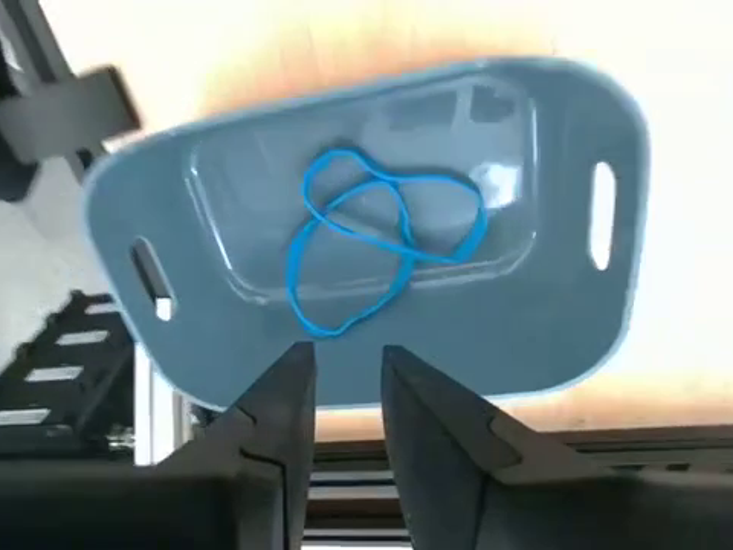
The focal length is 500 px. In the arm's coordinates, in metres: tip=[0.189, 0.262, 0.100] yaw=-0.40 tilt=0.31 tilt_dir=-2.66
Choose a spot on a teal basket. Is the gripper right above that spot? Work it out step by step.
Teal basket: pixel (548, 352)
Going straight down, the gripper lands at: (385, 186)
Error right in the picture ~ 0.061 m
Error up in the picture ~ -0.036 m
Picture right, in the arm's axes = (cos(yaw), sin(yaw)) = (cos(-0.40), sin(-0.40)) = (0.921, -0.389)
Picture up, in the arm's axes = (-sin(yaw), cos(yaw)) = (0.389, 0.921)
Move = error right * picture right + error up * picture up = 0.061 * (0.921, -0.389) + (-0.036) * (0.389, 0.921) = (0.042, -0.057) m
Target = tip + move = (0.189, 0.262) + (0.042, -0.057) = (0.231, 0.205) m
Length of the move = sqrt(0.042**2 + (-0.057)**2) = 0.071 m
Lined up (within 0.02 m)? 0.071 >= 0.02, so no
